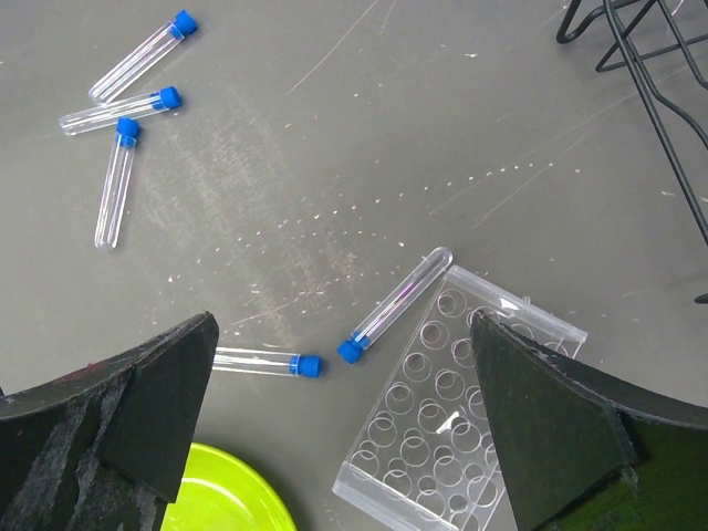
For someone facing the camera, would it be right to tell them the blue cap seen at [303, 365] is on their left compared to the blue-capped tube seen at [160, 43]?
Yes

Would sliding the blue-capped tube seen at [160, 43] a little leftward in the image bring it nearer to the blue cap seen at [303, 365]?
No

